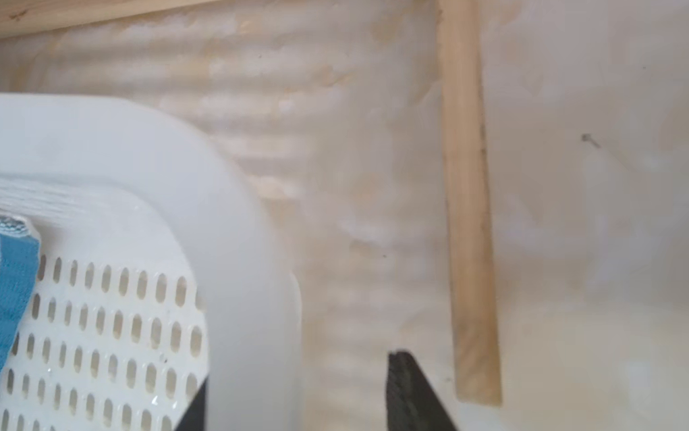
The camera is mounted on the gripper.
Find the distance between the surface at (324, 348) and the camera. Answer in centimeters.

approximately 17.0 cm

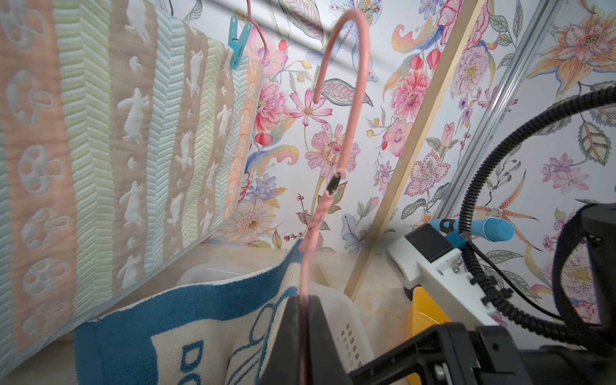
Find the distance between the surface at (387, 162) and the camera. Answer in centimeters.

approximately 63.3 cm

